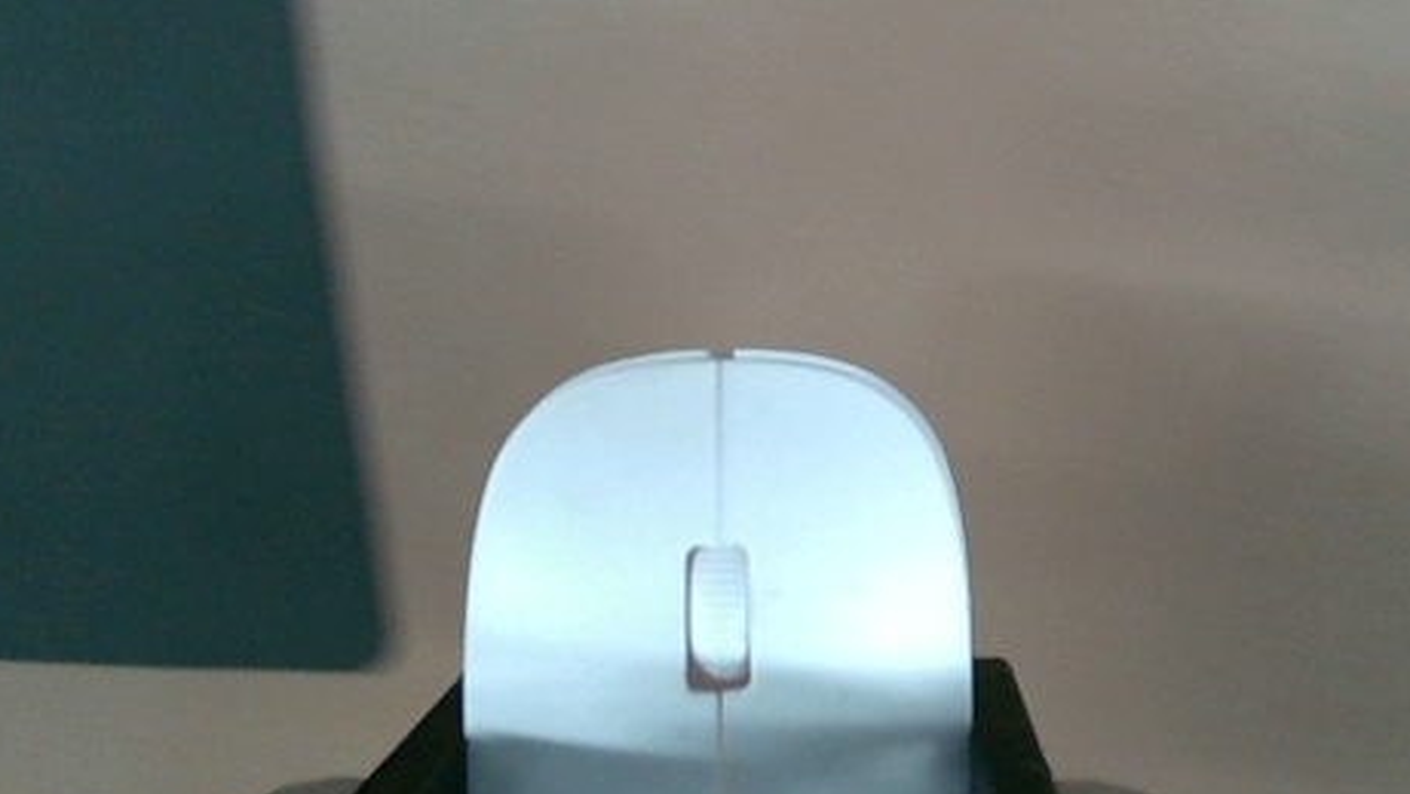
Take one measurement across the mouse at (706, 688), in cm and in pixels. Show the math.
True size ≈ 5.6 cm
Edges: (464, 688), (970, 688)
Size in the image = 970 − 464 = 506 px
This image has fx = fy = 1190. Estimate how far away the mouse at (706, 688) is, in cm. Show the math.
Depth = focal length × true size / size in the image = 1190 × 5.6 / 506 = 13.2 cm
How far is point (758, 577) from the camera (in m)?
0.131
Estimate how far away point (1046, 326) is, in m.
0.277
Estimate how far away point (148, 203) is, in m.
0.298
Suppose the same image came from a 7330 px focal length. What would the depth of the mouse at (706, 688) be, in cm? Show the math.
Depth = focal length × true size / size in the image = 7330 × 5.6 / 506 = 81.1 cm
